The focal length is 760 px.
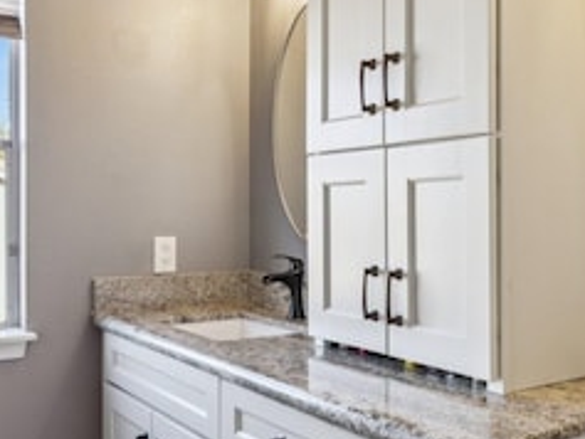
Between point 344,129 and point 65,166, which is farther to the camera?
point 65,166

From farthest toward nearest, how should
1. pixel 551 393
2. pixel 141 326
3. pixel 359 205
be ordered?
pixel 141 326, pixel 359 205, pixel 551 393

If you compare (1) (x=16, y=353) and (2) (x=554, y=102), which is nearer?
(2) (x=554, y=102)

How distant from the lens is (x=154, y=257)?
268cm

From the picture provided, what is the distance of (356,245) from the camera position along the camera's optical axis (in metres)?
1.73

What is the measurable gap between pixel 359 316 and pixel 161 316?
95cm

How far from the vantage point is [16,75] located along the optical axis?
2.48 metres

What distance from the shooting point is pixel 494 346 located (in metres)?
1.40

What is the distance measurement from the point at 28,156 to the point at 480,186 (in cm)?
158

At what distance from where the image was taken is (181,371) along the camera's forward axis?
6.44ft

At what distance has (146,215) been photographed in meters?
2.67

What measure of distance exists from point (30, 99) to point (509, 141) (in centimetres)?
163

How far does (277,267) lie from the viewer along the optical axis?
265 cm

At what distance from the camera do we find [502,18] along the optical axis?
1.40 metres

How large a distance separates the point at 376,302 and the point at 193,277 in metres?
1.20

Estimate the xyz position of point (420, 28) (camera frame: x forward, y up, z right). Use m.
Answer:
(1.56, 0.39, 0.27)

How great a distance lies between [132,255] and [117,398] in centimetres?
49

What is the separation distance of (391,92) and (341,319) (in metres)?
0.54

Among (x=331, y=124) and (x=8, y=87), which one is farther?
(x=8, y=87)

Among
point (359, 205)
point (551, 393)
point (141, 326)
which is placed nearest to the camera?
point (551, 393)

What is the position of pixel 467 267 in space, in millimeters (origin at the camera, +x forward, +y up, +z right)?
(1446, -94, 341)

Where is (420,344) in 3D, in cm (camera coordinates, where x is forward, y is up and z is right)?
(156, -26, 27)

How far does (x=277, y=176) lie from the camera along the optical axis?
2.61m
